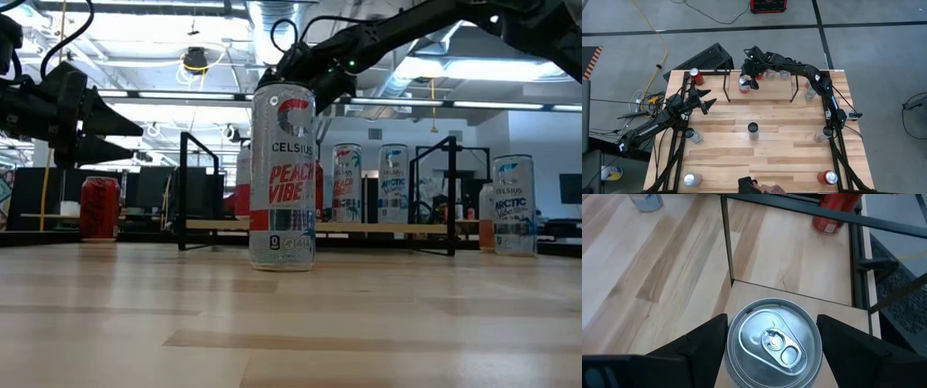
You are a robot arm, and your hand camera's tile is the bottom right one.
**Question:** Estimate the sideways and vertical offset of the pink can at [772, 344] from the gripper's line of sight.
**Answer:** Move 0.001 meters to the left and 0.008 meters down to align with the pink can at [772, 344].

